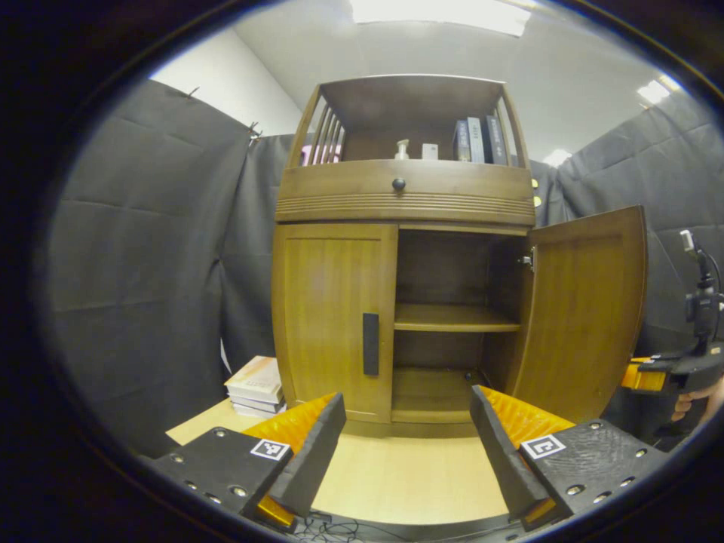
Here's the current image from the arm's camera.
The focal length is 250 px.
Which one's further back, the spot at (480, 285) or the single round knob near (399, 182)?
spot at (480, 285)

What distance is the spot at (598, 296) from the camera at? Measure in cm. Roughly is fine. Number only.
20

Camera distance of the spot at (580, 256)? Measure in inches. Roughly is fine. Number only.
10

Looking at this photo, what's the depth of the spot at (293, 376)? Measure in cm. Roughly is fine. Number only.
58

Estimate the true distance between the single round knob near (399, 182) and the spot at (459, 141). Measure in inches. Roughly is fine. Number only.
14

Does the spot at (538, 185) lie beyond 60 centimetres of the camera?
yes

